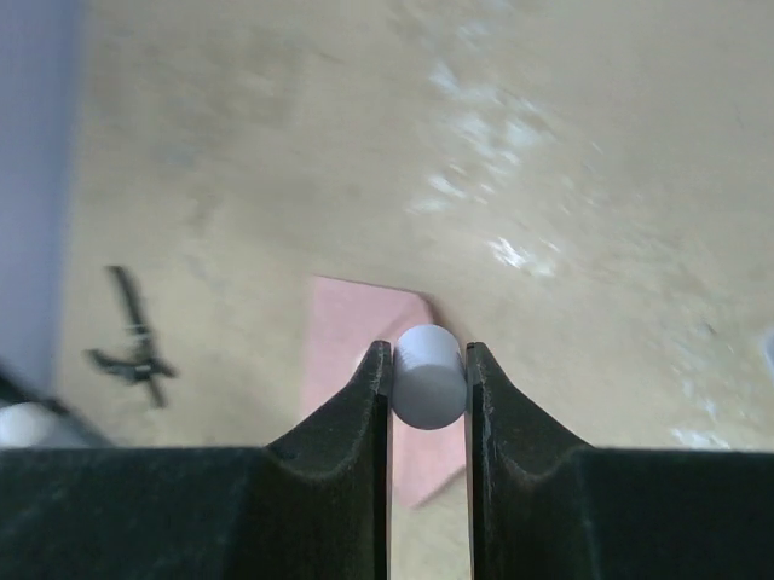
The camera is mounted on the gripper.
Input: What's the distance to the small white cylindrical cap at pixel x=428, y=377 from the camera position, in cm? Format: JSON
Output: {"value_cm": 13.3}
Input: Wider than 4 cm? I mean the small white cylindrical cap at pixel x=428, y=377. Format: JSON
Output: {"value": false}
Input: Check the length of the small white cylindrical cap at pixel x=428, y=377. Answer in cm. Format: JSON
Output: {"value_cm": 3.0}
